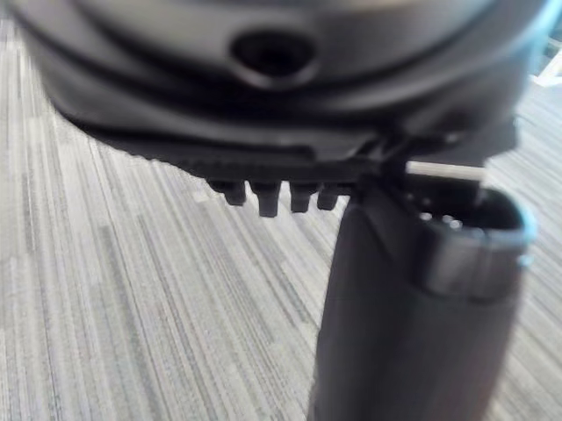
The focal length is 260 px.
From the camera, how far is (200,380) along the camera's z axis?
0.427m

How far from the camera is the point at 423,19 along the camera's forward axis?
0.037 m

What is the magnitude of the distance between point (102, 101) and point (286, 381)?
0.497 meters

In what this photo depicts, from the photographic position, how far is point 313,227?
0.666 m

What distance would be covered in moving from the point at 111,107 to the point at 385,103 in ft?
0.148

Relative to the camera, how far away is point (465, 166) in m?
0.046

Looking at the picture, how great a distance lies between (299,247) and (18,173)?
668 millimetres

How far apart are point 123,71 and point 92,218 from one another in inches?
25.88

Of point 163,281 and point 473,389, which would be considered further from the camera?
point 163,281

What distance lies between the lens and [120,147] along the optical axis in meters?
0.049

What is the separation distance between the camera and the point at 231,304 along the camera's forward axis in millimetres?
508

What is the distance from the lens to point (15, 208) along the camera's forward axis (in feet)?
1.758

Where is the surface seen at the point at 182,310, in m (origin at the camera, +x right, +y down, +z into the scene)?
(-0.206, 0.153, 0.484)

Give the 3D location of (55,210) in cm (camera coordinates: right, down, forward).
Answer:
(-50.8, -4.0, 55.3)

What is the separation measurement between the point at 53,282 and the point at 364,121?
2.053ft

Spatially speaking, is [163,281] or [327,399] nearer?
[327,399]

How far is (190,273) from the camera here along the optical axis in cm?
53.0

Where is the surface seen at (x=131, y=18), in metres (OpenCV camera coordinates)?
(-0.023, -0.030, 0.037)

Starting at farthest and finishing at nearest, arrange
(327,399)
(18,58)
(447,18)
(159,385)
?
(18,58)
(159,385)
(327,399)
(447,18)

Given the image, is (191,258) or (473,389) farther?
(191,258)

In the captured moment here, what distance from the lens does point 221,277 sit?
53.8 centimetres

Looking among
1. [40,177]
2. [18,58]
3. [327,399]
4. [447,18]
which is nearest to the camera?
[447,18]

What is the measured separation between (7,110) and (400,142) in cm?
107.7
